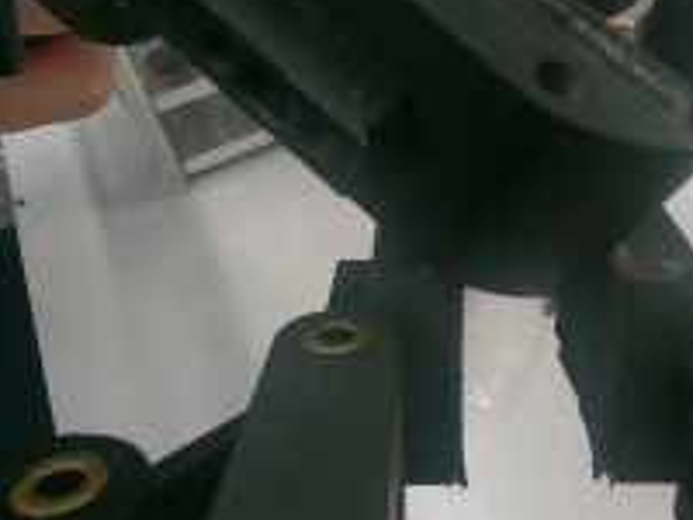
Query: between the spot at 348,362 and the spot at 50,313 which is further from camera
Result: the spot at 50,313
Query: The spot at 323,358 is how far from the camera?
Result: roughly 72 mm
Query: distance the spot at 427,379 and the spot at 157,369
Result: roughly 166 mm
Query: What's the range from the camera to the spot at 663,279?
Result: roughly 73 mm
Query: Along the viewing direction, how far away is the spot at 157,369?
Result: roughly 232 mm
